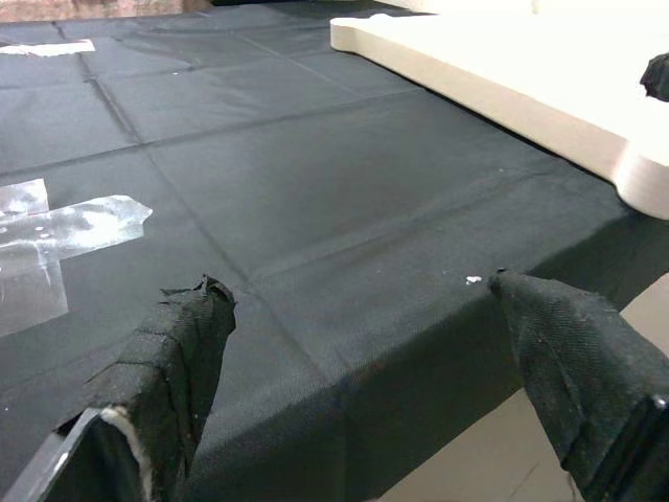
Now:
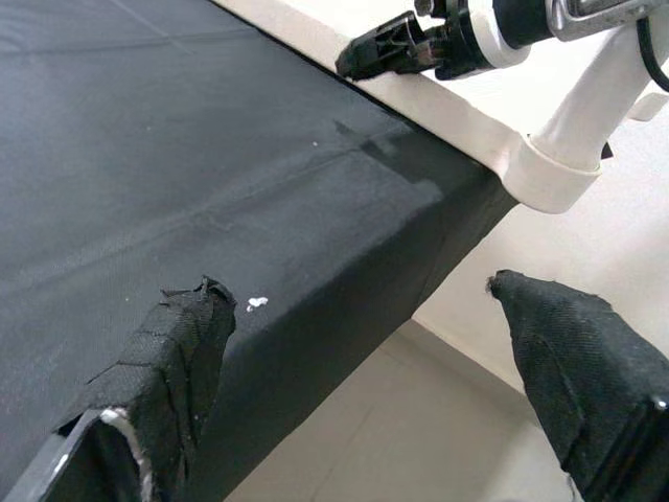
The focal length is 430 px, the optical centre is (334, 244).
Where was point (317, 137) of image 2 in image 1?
[501, 165]
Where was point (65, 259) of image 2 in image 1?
[328, 246]
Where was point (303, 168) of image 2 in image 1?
[493, 188]
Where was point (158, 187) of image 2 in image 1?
[381, 201]
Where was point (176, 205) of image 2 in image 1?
[397, 213]
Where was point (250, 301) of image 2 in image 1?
[468, 278]
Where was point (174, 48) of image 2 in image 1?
[368, 107]
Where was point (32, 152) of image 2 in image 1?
[291, 179]
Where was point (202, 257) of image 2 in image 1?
[426, 249]
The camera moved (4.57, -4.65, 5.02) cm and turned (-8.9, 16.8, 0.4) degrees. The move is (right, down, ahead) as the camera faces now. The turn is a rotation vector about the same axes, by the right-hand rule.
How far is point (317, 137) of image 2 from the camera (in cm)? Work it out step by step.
In image 1: (501, 165)
Lens distortion: small
Without the rotation = (501, 165) rotated by (8.9, -16.8, -0.4) degrees = (370, 100)
Shift in x = 370 − 317 = 53 px
Pixels from centre = 370 − 334 = 36 px
Depth = (focal length × move right − pixels from centre × move ahead) / shift = (430 × 4.57 − 36 × 5.02) / 53 = (1965.1 − 180.72) / 53 = 1784.38 / 53 = 33.7 cm
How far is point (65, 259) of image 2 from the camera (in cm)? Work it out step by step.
In image 1: (328, 246)
Lens distortion: small
Without the rotation = (328, 246) rotated by (8.9, -16.8, -0.4) degrees = (196, 177)
Shift in x = 196 − 65 = 131 px
Pixels from centre = 196 − 334 = -138 px
Depth = (focal length × move right − pixels from centre × move ahead) / shift = (430 × 4.57 − (-138) × 5.02) / 131 = (1965.1 − (-692.76)) / 131 = 2657.86 / 131 = 20.3 cm
